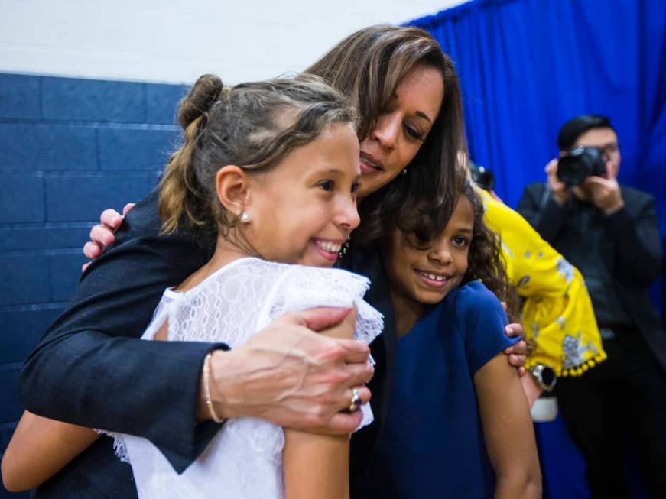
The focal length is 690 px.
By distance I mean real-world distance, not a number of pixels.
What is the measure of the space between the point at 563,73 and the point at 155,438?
7.70ft

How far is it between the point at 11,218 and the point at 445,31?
1.94 meters

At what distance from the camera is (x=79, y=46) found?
2.63 metres

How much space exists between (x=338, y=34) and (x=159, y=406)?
9.19 feet

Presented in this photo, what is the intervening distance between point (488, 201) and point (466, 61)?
1.27 m

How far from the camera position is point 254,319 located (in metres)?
0.74

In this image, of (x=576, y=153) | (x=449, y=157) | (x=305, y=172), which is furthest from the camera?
(x=576, y=153)

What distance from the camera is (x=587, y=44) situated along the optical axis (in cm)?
252

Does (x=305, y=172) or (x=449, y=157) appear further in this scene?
(x=449, y=157)

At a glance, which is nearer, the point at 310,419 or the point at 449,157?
the point at 310,419

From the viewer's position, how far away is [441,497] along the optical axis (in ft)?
3.60

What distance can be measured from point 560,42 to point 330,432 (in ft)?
7.54

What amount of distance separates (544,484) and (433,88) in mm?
2231

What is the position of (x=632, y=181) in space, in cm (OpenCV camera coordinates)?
(108, -24, 246)

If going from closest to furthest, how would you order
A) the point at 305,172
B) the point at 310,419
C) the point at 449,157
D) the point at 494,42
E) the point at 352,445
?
the point at 310,419
the point at 305,172
the point at 352,445
the point at 449,157
the point at 494,42

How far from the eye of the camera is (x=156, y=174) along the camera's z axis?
268 cm

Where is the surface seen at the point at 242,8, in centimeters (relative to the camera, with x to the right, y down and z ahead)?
(-40, -105, 300)

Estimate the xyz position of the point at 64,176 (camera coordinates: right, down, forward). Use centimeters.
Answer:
(-99, -27, 256)

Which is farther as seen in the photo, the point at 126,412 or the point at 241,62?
the point at 241,62

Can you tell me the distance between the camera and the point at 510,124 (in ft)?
9.33

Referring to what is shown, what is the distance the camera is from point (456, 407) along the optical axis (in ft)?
3.72

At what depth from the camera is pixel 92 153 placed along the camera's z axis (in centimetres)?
261

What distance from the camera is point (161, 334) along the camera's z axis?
0.83 metres
